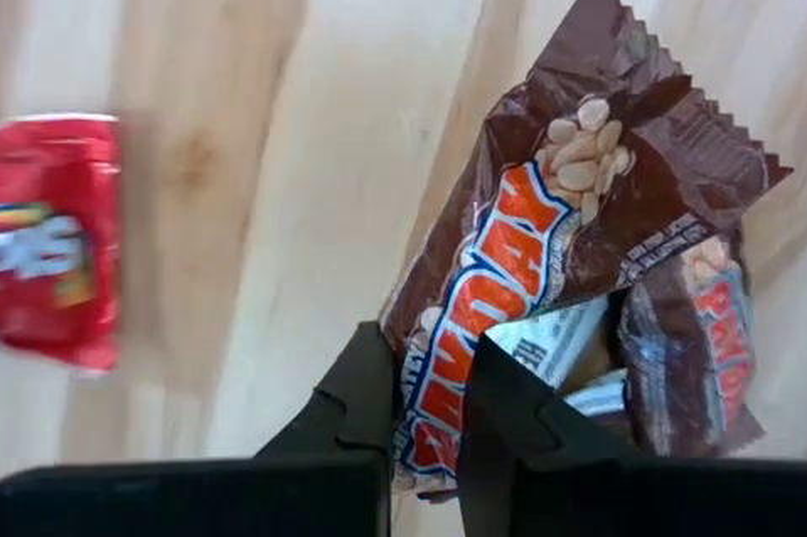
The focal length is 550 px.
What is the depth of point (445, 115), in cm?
15.0
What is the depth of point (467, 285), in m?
0.089
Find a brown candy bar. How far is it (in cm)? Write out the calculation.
Location: (612, 172)
Edges: (403, 361), (689, 78)
Size in the image = √((689 - 403)² + (361 - 78)²) = 402 px
Real size ≈ 6.4 cm
Depth = focal length · real size / size in the image = 550 · 6.4 / 402 = 8.8 cm
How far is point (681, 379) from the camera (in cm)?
15.9
